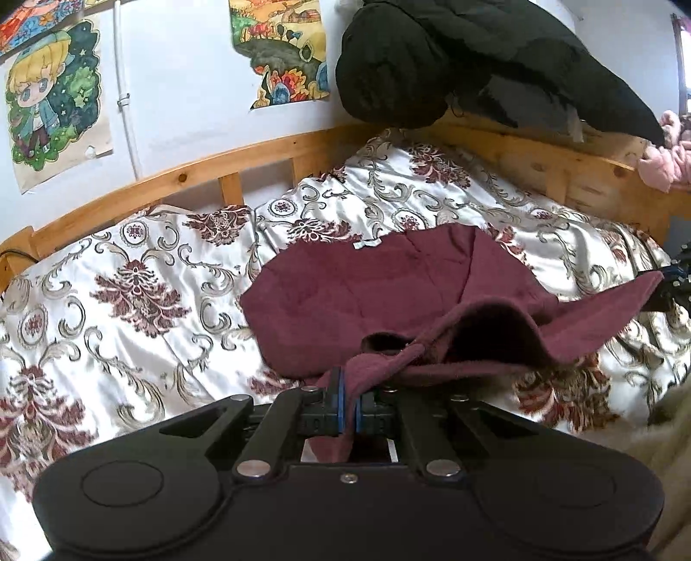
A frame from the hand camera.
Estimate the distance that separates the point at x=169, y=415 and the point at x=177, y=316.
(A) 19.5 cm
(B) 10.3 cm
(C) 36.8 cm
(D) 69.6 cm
A
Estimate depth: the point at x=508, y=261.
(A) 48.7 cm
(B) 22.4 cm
A
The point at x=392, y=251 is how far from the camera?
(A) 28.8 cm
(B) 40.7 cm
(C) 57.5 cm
C
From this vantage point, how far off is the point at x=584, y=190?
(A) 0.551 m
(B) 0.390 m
A
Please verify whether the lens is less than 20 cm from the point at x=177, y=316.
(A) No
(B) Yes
A
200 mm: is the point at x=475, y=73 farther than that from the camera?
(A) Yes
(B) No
A
